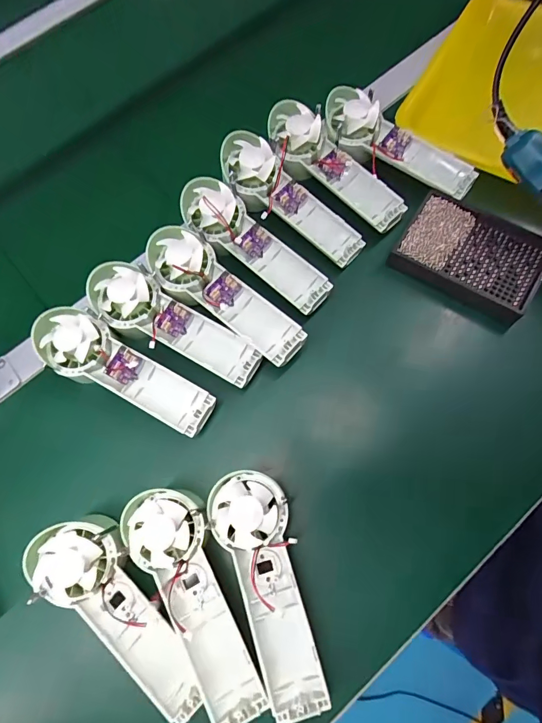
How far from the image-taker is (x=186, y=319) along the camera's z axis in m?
0.376

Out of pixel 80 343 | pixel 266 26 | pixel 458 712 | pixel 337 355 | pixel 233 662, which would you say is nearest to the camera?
pixel 233 662

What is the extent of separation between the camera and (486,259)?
0.392 metres

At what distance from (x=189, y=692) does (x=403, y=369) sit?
359 millimetres

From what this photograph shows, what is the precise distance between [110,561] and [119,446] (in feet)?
0.739

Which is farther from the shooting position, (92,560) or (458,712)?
(458,712)

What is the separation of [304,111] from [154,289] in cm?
24.6

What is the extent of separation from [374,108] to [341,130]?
1.80 inches

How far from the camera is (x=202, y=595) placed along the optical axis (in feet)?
1.021

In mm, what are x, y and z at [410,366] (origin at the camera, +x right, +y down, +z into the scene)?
(160, 6, 448)

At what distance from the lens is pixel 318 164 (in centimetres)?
41.3

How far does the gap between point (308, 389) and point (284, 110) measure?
29.9 cm

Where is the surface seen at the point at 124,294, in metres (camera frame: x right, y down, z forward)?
(-0.136, -0.062, 0.363)

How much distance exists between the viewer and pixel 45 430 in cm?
46.6

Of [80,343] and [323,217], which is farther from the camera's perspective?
[323,217]

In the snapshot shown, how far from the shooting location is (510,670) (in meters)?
0.380

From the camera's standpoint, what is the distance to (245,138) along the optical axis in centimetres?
40.4

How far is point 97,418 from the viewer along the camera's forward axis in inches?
20.03

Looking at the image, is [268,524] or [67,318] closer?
[268,524]

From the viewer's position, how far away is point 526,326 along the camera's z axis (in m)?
0.407

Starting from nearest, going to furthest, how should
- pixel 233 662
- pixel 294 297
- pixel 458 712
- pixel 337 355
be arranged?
pixel 233 662, pixel 294 297, pixel 337 355, pixel 458 712

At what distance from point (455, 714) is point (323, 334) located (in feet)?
3.255

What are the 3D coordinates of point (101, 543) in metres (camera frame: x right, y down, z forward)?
(-0.137, 0.147, 0.315)
